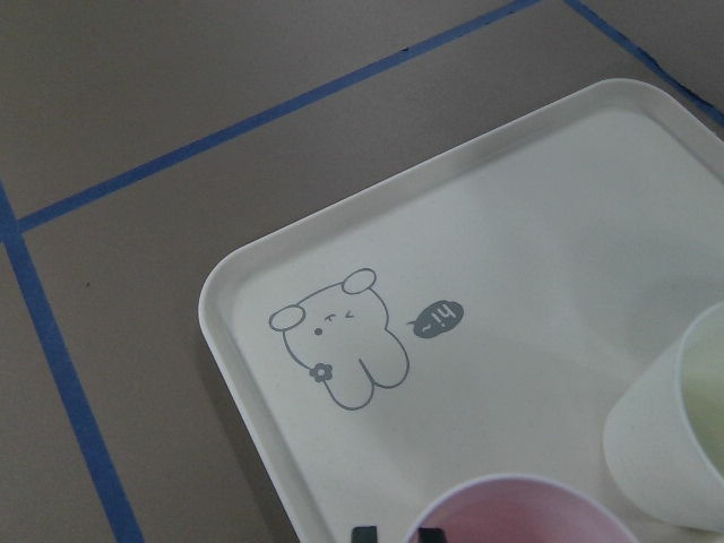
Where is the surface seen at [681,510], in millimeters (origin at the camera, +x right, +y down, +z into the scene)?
(120, 89, 196)

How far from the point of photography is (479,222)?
0.291 m

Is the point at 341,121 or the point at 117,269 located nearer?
the point at 117,269

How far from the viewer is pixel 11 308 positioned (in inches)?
10.44

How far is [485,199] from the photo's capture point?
0.298 metres

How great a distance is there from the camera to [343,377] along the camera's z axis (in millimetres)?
249

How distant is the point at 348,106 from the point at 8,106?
214mm

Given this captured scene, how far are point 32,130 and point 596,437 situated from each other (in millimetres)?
358

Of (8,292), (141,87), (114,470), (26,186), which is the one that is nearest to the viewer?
(114,470)

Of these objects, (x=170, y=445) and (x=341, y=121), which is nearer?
(x=170, y=445)

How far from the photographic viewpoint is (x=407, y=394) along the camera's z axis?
0.246m

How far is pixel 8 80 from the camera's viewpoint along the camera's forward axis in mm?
339

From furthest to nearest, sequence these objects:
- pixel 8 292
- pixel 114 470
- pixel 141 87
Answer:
pixel 141 87 > pixel 8 292 > pixel 114 470

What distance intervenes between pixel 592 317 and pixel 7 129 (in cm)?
35.5

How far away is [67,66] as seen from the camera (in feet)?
1.135

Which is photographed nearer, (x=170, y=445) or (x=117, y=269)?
(x=170, y=445)

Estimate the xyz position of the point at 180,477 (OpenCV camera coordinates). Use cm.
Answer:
(-7.9, 8.9, 22.9)

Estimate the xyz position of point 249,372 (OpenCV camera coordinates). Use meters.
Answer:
(-0.054, 0.046, 0.249)

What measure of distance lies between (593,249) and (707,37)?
8.27 inches

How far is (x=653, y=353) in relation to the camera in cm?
25.8

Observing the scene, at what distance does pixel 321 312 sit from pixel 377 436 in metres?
0.066

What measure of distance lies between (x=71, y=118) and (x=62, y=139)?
1.7 centimetres

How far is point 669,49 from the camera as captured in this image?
0.360 m
